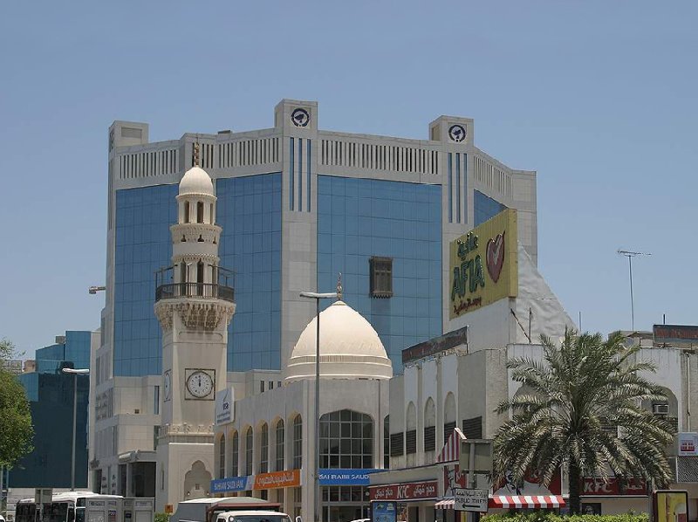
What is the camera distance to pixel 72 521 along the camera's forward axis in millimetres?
54562

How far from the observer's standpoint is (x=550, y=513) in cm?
4062

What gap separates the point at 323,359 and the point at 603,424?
93.3 feet

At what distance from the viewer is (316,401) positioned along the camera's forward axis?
4894 centimetres

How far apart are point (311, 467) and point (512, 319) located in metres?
18.3

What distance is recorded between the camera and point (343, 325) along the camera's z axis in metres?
73.6

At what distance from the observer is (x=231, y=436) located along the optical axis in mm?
79250

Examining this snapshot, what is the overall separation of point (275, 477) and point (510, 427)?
2785 cm

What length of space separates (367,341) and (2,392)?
20.2m

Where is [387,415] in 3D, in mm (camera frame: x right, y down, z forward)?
(2038, 8129, 68125)

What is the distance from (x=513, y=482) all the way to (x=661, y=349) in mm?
10640

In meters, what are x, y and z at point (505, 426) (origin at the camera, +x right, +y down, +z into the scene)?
(5.36, 5.66, 44.41)

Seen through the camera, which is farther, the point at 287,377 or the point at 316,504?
the point at 287,377

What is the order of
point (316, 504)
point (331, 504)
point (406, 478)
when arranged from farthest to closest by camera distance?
point (331, 504) > point (406, 478) > point (316, 504)

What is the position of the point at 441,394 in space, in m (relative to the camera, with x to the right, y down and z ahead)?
(3.92, 5.61, 54.72)

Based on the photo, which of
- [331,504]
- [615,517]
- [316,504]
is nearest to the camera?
[615,517]

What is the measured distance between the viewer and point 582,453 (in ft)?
142

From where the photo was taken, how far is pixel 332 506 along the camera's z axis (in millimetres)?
67438

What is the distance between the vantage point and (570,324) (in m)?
54.9

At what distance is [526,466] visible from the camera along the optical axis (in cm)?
4316

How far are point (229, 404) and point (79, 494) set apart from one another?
2164 centimetres

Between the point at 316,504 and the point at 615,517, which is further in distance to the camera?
the point at 316,504
